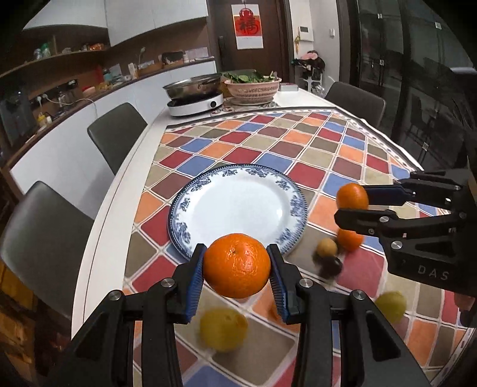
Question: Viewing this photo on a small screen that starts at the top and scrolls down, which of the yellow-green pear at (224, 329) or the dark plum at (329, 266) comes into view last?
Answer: The yellow-green pear

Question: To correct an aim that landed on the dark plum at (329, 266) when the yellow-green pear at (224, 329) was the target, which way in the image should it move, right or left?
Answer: Left

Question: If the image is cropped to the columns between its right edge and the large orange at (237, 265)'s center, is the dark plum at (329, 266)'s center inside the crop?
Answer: Yes

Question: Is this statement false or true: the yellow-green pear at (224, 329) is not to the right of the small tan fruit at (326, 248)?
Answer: True

